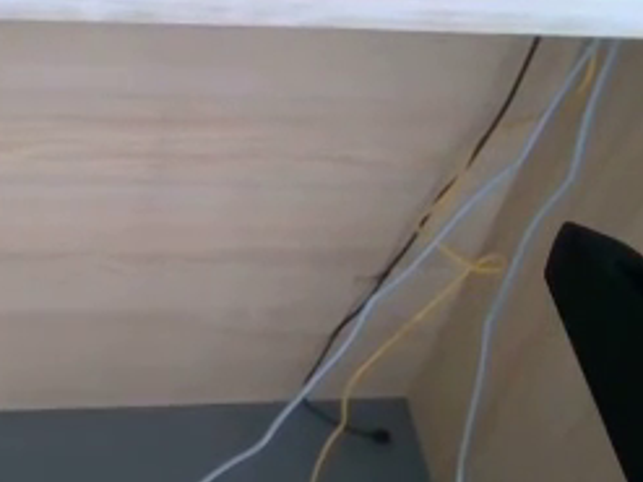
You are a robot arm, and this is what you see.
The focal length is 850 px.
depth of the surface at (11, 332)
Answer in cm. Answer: Its depth is about 104.1 centimetres.
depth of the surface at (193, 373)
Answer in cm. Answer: Its depth is about 118.7 centimetres.
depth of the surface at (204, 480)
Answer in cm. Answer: Its depth is about 116.4 centimetres.
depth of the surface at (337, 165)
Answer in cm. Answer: Its depth is about 97.1 centimetres.
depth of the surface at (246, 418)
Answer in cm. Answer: Its depth is about 123.8 centimetres.
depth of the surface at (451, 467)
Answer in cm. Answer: Its depth is about 118.2 centimetres.
